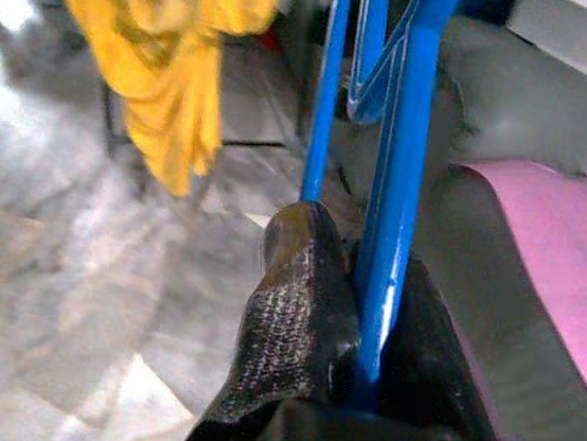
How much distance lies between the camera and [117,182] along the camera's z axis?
47.13 inches

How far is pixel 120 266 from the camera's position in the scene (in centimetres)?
97.5

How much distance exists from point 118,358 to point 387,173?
0.87 meters

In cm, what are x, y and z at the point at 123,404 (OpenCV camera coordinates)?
(-30.4, 32.8, 75.9)

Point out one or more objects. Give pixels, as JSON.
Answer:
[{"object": "blue hanger", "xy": [397, 166]}, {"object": "pink cover", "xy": [566, 251]}]

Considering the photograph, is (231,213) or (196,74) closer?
(196,74)

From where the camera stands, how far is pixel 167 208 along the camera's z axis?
112.2 cm

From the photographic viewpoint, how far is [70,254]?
99.6cm

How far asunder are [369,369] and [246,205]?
108.6cm

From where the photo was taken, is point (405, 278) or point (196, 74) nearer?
point (405, 278)

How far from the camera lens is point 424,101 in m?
0.07

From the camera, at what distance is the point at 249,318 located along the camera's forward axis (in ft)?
0.20

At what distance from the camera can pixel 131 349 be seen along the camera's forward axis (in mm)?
830

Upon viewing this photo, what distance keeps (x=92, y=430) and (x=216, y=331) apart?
0.27 m

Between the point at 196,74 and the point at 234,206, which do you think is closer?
the point at 196,74

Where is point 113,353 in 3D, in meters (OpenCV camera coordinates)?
(-0.347, 0.257, 0.824)

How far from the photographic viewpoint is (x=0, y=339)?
2.744 feet

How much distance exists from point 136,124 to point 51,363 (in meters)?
0.51
